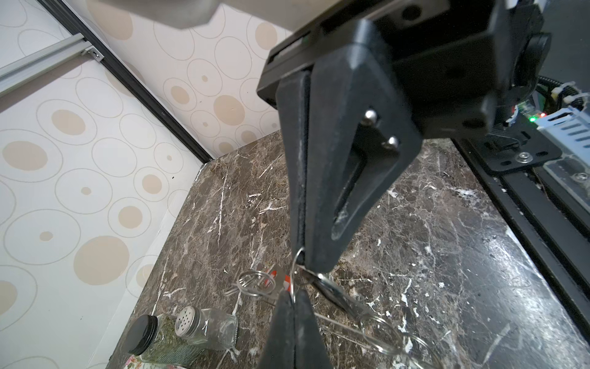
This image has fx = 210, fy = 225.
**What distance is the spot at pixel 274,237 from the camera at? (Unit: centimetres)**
Around 39.8cm.

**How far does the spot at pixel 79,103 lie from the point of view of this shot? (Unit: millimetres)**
The depth is 521mm.

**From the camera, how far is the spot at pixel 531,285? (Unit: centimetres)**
The depth is 20.4cm.

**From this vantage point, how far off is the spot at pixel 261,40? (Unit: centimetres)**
About 54.4cm from the camera.

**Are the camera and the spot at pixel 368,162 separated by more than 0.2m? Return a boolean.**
False

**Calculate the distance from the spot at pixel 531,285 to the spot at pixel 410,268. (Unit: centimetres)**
Around 10.5cm, point to point.

